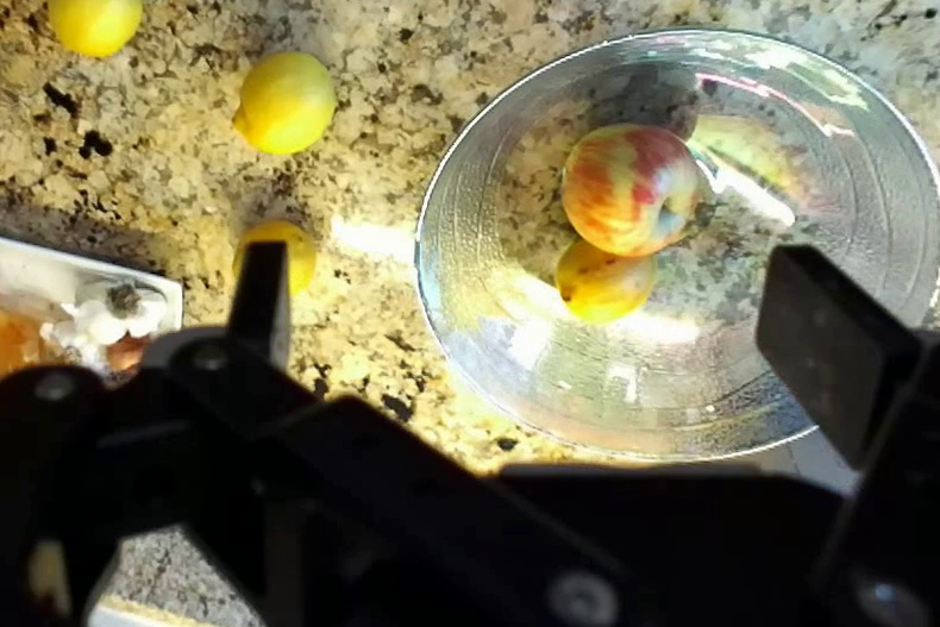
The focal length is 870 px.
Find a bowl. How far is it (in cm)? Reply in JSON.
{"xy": [650, 386], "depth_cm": 61.5}
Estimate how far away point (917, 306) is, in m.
0.510
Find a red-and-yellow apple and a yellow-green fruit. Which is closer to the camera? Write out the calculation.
Red-and-yellow apple: pixel (633, 181), depth ~ 50.6 cm
Yellow-green fruit: pixel (607, 282), depth ~ 56.1 cm
Depths: 50.6 < 56.1
Closer to the camera: red-and-yellow apple
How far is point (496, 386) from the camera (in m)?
0.583
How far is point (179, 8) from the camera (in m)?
0.594
